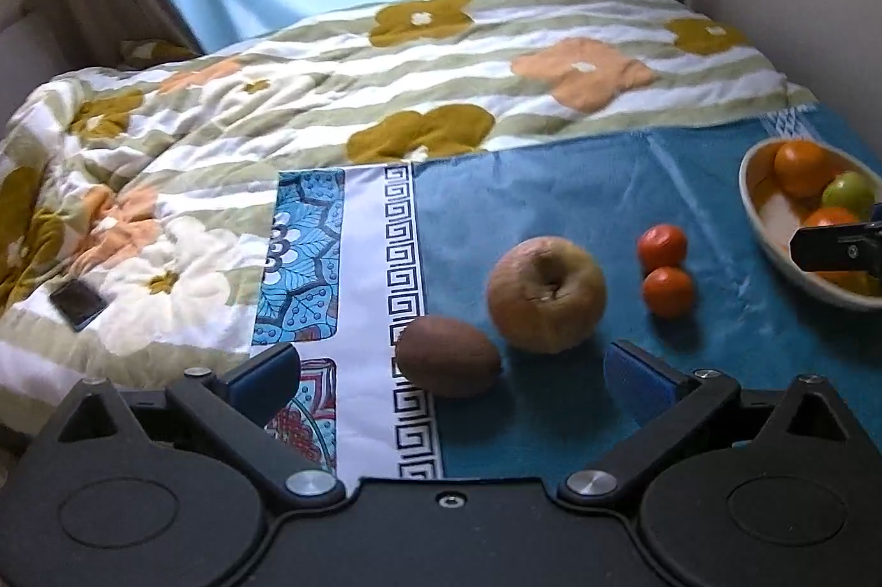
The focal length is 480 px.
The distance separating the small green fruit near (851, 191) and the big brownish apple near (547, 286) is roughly 29.3cm.
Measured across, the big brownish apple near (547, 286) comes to 7.1cm.
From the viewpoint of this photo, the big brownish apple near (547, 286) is 26.9cm away.
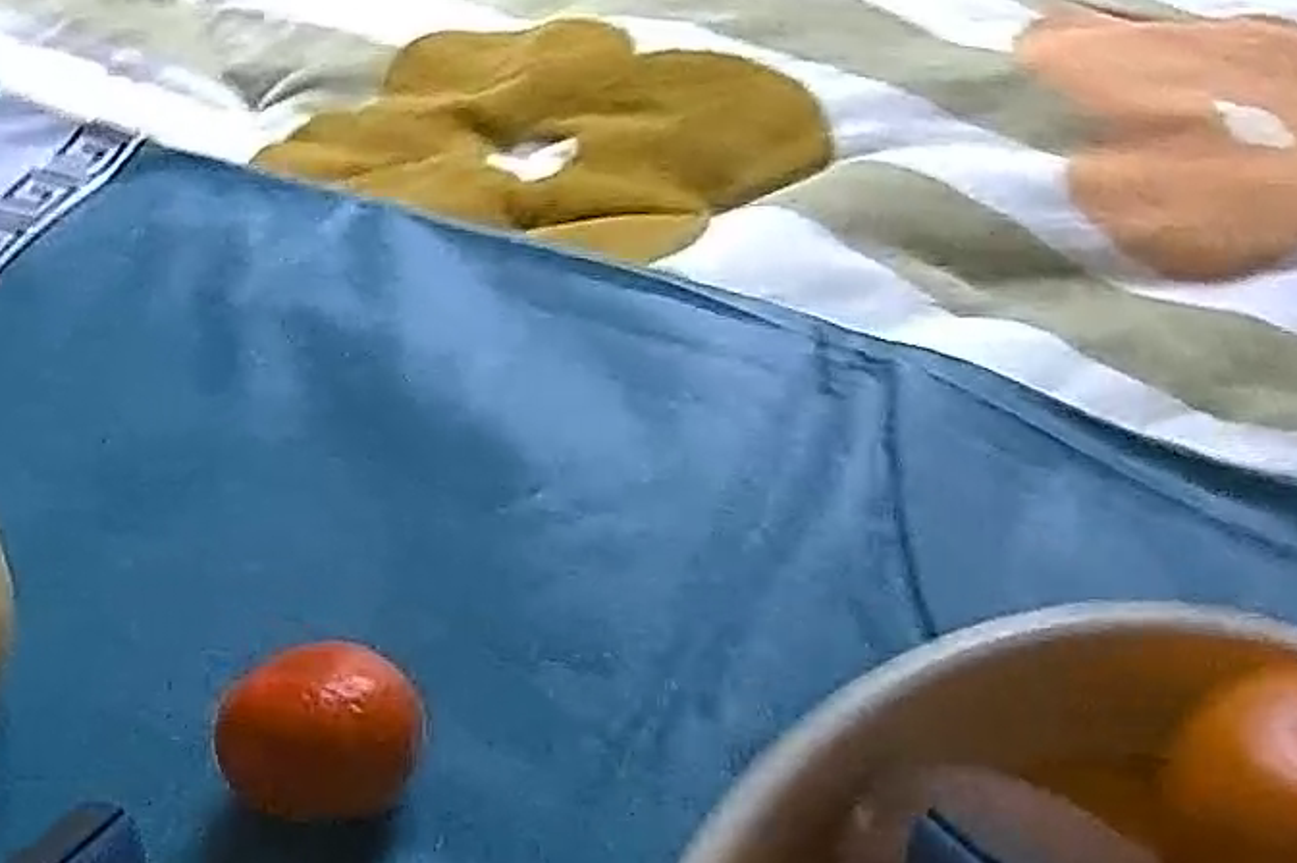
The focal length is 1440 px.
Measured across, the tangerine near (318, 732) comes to 4.0cm.
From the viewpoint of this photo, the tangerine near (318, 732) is 26.2cm away.
